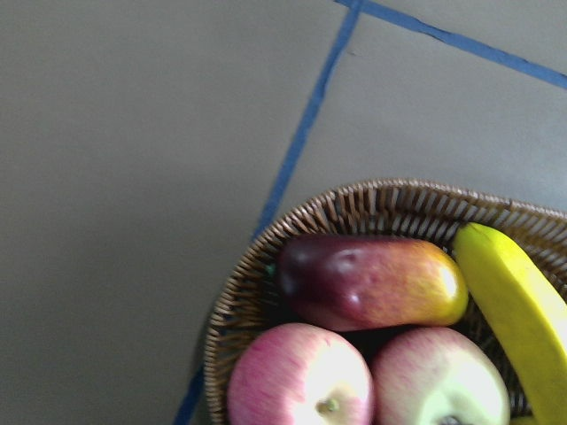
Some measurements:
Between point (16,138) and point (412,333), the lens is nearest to point (412,333).
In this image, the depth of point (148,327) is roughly 30 cm.
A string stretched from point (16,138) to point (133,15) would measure 13 cm.
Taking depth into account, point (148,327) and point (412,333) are 18 cm apart.
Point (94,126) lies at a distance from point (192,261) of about 12 cm.
